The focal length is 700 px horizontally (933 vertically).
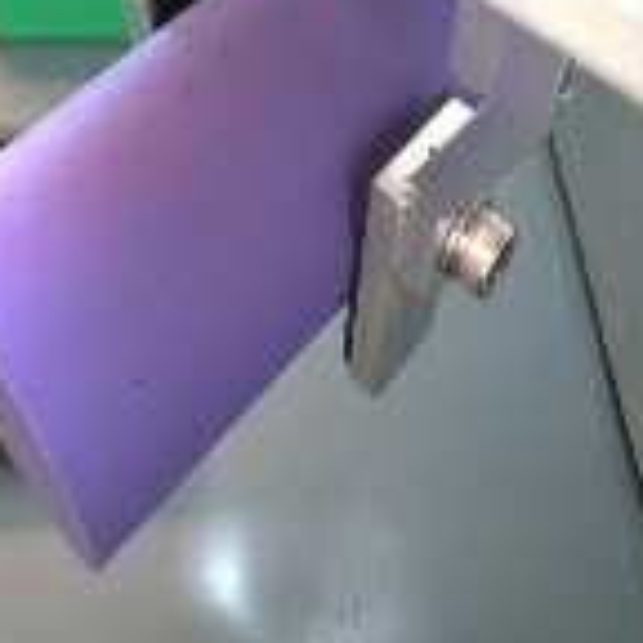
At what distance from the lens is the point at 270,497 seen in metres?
0.31

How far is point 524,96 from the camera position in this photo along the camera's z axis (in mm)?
105

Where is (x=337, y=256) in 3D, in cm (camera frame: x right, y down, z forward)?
(0.2, -0.8, 12.3)

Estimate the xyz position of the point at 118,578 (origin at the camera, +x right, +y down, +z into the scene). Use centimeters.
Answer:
(-8.7, 8.3, 28.8)

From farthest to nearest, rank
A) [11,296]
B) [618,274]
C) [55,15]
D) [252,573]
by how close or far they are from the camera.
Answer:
[55,15]
[618,274]
[252,573]
[11,296]

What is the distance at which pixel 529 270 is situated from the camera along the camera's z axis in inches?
14.71

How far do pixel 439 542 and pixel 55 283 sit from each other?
0.24 meters

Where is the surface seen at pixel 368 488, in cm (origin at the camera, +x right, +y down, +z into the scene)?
(2.1, 5.6, 31.3)

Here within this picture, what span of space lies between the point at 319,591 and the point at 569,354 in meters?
0.15

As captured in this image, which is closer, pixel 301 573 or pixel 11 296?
pixel 11 296

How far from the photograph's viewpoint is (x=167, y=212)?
10.4 cm

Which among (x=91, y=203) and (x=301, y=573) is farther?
(x=301, y=573)

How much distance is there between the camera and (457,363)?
34.5cm

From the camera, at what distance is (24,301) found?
92 mm

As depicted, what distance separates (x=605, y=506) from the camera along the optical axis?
12.40 inches

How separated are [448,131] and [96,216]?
53mm

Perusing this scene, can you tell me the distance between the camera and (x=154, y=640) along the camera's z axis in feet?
0.91

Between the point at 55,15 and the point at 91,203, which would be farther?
the point at 55,15

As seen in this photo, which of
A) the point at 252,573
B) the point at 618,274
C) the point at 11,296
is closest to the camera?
the point at 11,296

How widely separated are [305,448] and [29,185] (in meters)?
0.23

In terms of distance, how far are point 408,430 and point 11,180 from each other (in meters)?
0.25

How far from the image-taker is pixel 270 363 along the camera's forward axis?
119 mm
